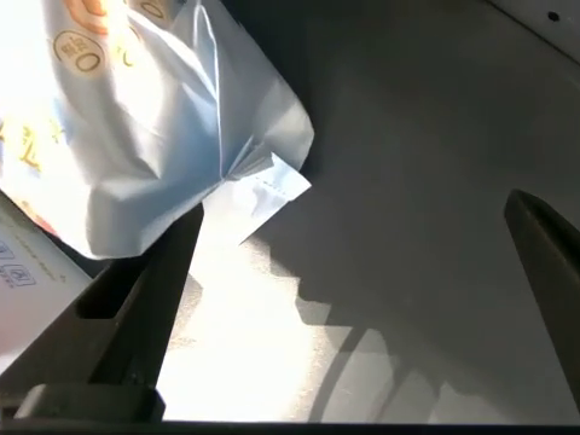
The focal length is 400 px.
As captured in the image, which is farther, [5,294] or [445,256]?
[445,256]

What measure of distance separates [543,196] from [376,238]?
8.1 centimetres

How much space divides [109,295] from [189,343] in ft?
0.374

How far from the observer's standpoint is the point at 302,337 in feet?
0.612

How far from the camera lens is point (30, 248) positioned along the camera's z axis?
173 millimetres

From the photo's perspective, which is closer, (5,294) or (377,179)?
(5,294)

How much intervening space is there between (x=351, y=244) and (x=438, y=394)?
0.260 feet

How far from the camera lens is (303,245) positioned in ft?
0.622

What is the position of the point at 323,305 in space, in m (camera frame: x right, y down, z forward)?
(0.016, 0.041, 0.186)

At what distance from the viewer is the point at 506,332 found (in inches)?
6.84

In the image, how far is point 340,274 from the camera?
18.6 cm

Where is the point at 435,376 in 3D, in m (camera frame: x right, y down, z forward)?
(0.067, 0.073, 0.176)

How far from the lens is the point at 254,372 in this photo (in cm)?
18.8

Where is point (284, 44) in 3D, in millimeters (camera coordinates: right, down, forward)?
(-2, -87, 198)

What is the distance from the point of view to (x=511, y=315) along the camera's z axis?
0.174 meters

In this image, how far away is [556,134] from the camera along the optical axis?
7.00 inches

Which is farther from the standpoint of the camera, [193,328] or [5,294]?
[193,328]

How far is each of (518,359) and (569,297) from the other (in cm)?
10.5

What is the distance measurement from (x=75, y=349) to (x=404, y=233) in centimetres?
14.5

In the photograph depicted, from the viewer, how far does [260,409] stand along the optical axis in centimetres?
18.6
